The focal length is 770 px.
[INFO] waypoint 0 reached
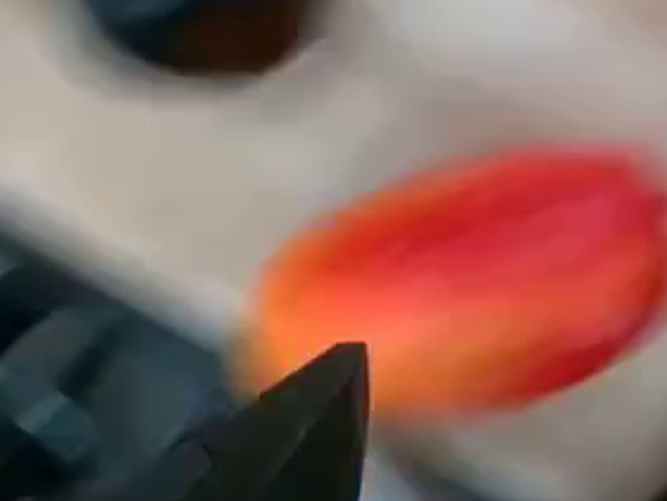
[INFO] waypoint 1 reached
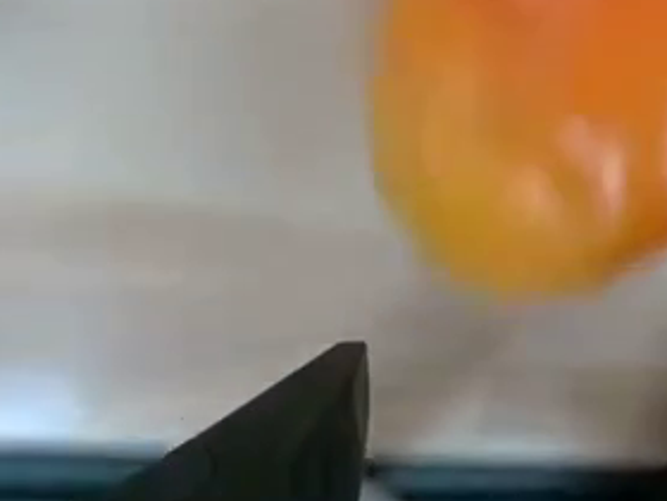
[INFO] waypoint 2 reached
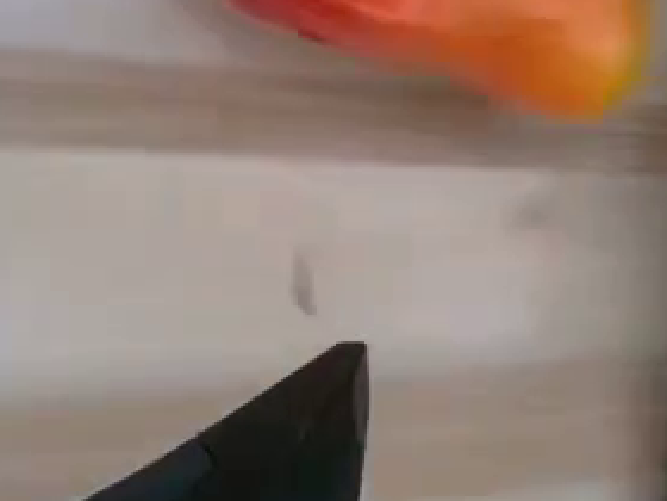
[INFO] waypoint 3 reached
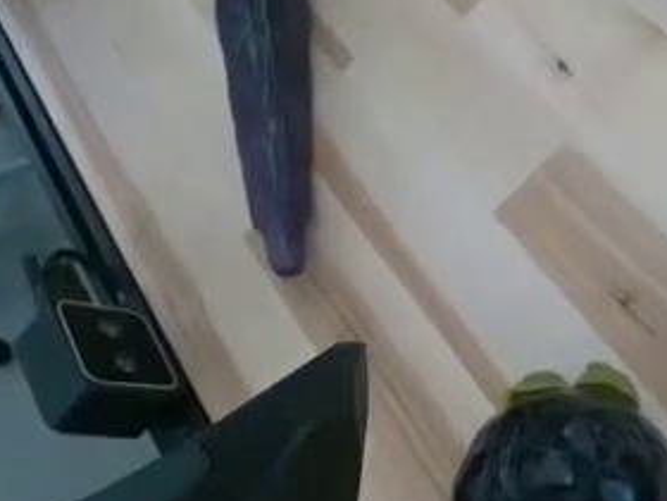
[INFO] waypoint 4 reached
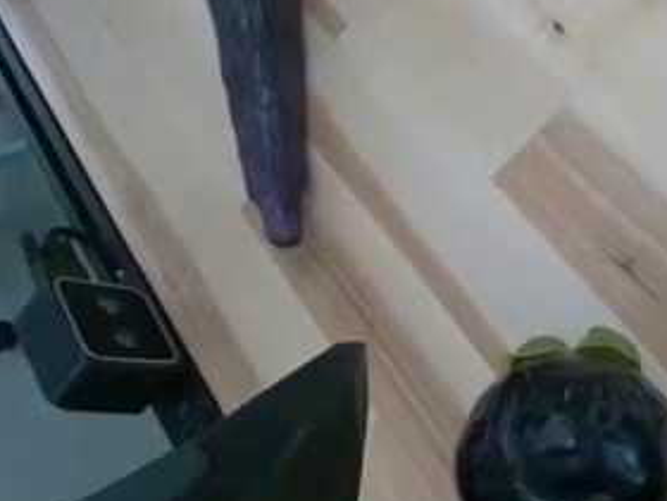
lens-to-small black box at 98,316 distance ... 315 millimeters
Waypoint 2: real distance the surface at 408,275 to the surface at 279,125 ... 51 millimeters
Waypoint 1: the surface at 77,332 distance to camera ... 151 millimeters
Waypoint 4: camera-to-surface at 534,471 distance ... 196 millimeters
